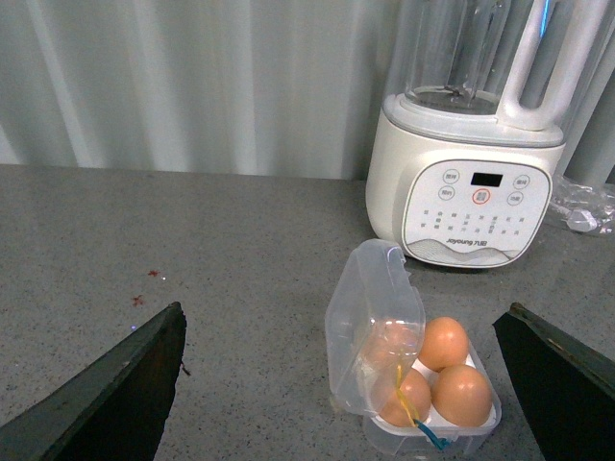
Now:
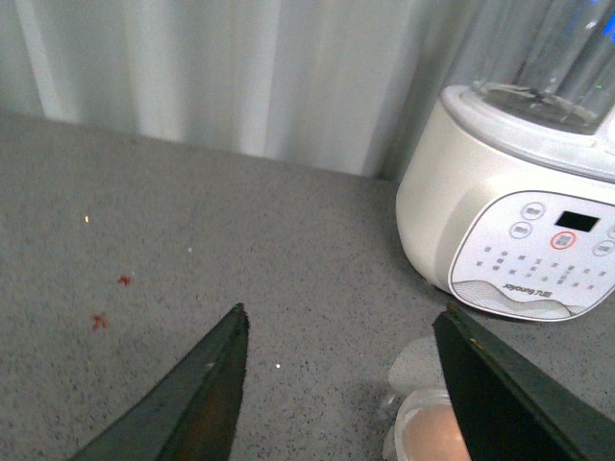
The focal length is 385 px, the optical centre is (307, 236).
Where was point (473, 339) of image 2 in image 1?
on the gripper
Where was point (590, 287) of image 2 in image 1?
[516, 232]
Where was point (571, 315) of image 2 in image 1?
[509, 259]
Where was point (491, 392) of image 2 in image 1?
on the gripper
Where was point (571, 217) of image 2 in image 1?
[481, 177]
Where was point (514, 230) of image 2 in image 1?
[441, 193]
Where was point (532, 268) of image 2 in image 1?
[465, 222]
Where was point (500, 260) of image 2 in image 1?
[438, 220]
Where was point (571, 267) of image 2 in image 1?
[495, 217]
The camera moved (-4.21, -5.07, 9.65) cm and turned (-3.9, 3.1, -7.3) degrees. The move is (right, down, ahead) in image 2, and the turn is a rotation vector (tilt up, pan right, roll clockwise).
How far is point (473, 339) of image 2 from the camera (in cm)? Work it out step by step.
Same point in image 1: it moves with the camera, so can't triangulate
Estimated depth ≈ 8.2 cm
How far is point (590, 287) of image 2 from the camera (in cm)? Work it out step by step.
Same point in image 1: (516, 232)
Lens distortion: small
Corrected for the turn = (516, 232) rotated by (3.9, -3.1, 7.3) degrees = (490, 231)
Disparity in x = 490 − 590 = -100 px
Pixels from centre = 490 − 307 = 183 px
Depth = (focal length × move right − pixels from centre × move ahead) ÷ disparity = (385 × (-4.21) − 183 × 9.65) ÷ (-100) = (-1620.85 − 1765.95) ÷ (-100) = -3386.8 ÷ (-100) = 33.9 cm
